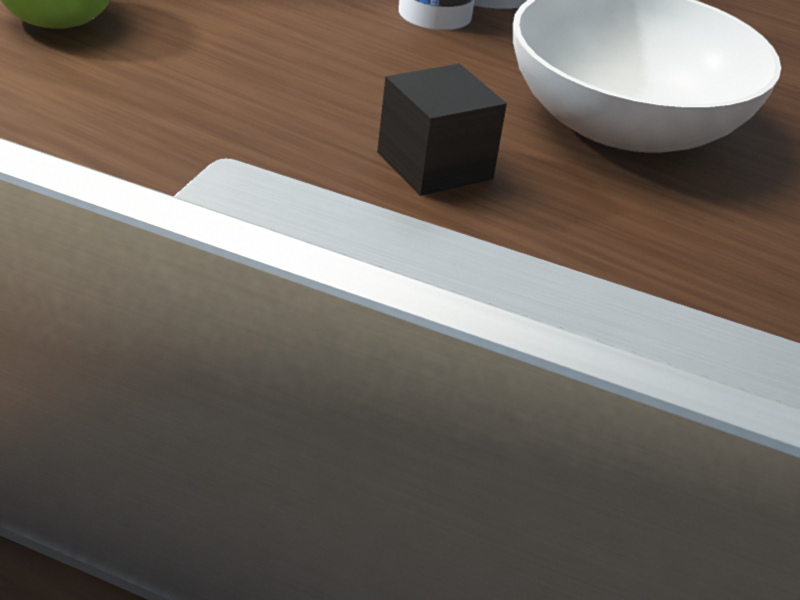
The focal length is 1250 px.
Operator: From the camera's viewpoint, is the laptop located at <369, 406> closer in than the cube located at <440, 128>?
Robot: yes
Operator: Does the camera see pixel <42, 587> from a shorter distance than pixel <504, 9>?
Robot: yes
Operator: camera to the bowl located at <645, 67> distance pls
Answer in inches.
Robot: 28.7 in
Operator: Guess how far pixel <279, 196> is from the lens. Answer in inches.
Robot: 22.8 in
Operator: If you stretched a string from the bowl located at <645, 67> straight to the cube located at <440, 128>, how long would it be? Answer in inches.
Robot: 7.5 in
Operator: I want to know how far pixel <733, 328> is from the camera. Answer in inches.
Robot: 21.1 in
Operator: I need to know which of pixel <744, 124> and pixel <447, 151> is farther from the camera.
Robot: pixel <744, 124>
Operator: How far is pixel <161, 73> from the laptop located at <369, 406>? Answer in inches.
Robot: 19.6 in
